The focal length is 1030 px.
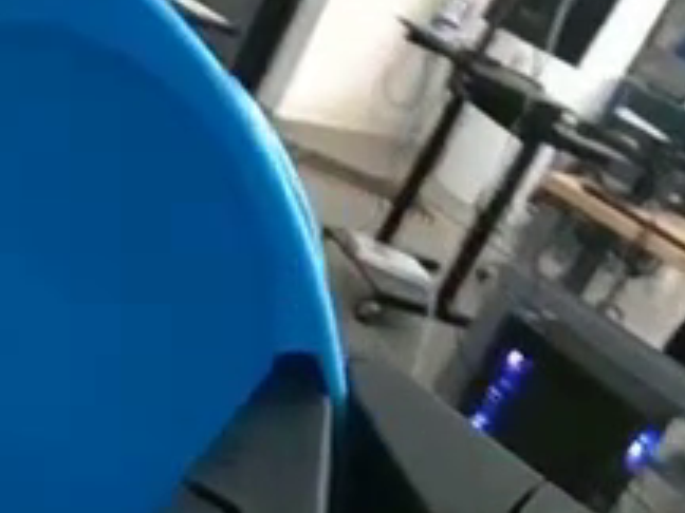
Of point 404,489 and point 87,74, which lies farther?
point 87,74

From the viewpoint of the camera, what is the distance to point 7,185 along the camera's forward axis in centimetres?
14.5

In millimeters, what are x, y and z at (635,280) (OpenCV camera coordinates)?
(979, 77, 3604)

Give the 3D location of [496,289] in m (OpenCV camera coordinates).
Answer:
(0.460, 0.100, 3.228)

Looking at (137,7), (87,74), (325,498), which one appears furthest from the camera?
(87,74)

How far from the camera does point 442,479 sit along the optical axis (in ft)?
0.248

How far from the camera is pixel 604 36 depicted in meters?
3.597

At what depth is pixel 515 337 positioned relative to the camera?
9.859 ft

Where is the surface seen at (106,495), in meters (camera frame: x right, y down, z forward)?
(-0.035, 0.035, 0.149)

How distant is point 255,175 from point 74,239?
0.049 metres

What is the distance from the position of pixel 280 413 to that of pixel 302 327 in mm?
21

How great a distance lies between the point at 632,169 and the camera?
3.456m

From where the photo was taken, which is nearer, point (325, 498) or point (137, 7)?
point (325, 498)

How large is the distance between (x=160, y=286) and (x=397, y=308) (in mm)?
3627

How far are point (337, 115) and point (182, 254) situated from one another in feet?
16.289

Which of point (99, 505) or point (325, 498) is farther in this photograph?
point (99, 505)

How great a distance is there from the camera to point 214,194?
136 mm

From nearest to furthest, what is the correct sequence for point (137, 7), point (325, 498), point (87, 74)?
point (325, 498) < point (137, 7) < point (87, 74)

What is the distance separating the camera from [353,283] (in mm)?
3714

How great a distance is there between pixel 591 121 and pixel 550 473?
1.277 m

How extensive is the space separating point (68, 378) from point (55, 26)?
5.1cm

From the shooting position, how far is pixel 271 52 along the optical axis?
4838 millimetres

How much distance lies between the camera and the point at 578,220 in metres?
3.333
